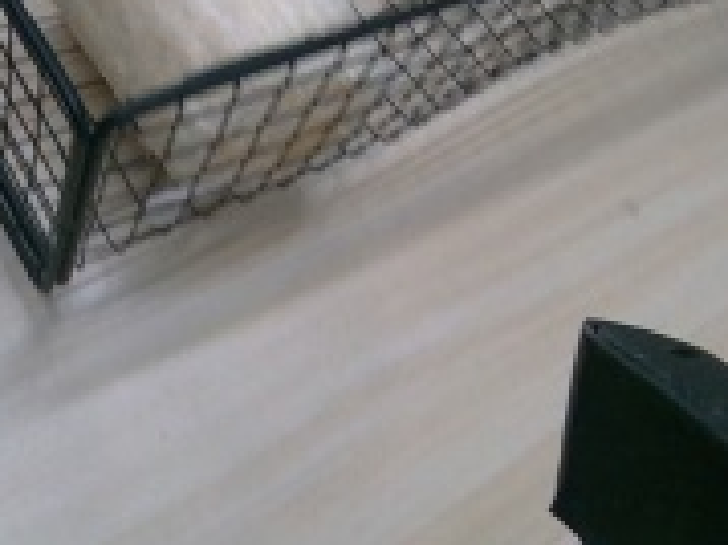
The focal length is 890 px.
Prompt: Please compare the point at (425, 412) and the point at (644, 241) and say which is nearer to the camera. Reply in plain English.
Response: Comparing the point at (425, 412) and the point at (644, 241), the smaller distance from the camera belongs to the point at (425, 412).

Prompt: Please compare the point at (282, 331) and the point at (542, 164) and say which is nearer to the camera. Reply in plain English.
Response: Comparing the point at (282, 331) and the point at (542, 164), the smaller distance from the camera belongs to the point at (282, 331).

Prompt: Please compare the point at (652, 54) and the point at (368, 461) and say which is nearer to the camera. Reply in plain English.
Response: Comparing the point at (652, 54) and the point at (368, 461), the smaller distance from the camera belongs to the point at (368, 461).

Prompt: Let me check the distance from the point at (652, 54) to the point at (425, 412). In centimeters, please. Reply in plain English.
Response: Straight-line distance, the point at (652, 54) to the point at (425, 412): 17 centimeters.

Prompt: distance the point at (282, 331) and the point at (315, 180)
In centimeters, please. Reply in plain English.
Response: A string stretched from the point at (282, 331) to the point at (315, 180) would measure 5 centimeters.

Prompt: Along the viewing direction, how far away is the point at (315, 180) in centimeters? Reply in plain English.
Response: The distance from the camera to the point at (315, 180) is 26 centimeters.

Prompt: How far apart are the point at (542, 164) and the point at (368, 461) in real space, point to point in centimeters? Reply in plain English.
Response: A straight line from the point at (542, 164) to the point at (368, 461) would be 12 centimeters long.

